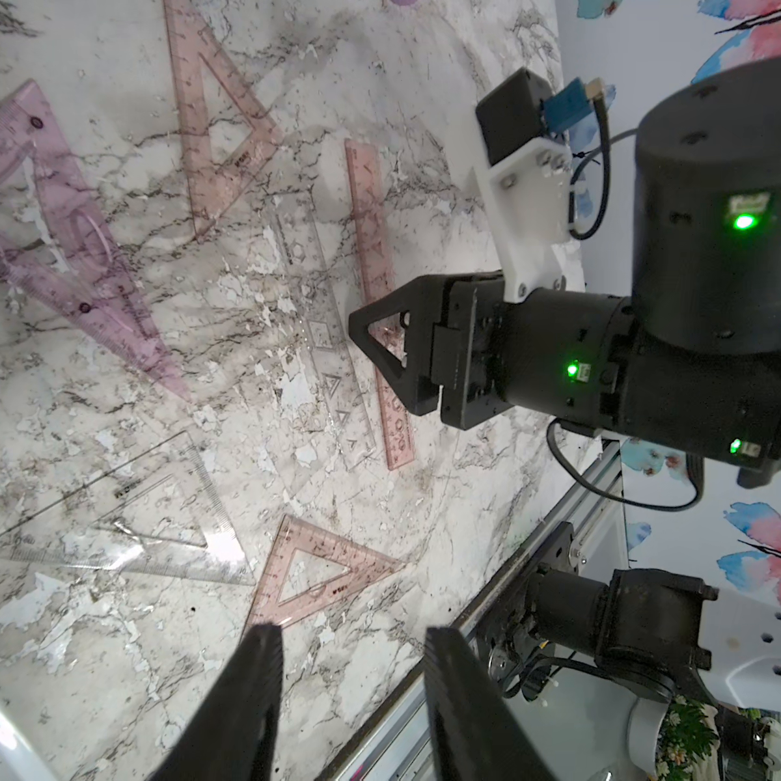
Trading the positions of the small pink set square seen at <317, 575> and the purple set square seen at <38, 230>, which of them, the purple set square seen at <38, 230> or the small pink set square seen at <317, 575>, moves to the left?
=> the small pink set square
To slide the purple set square seen at <38, 230> toward the small pink set square seen at <317, 575>, which way do I push it, right or left, from the camera's view?
=> right
Advising a photographer using on-camera flash on two matching objects: which risks being underexposed, the purple set square seen at <38, 230> or the small pink set square seen at <317, 575>?
=> the small pink set square
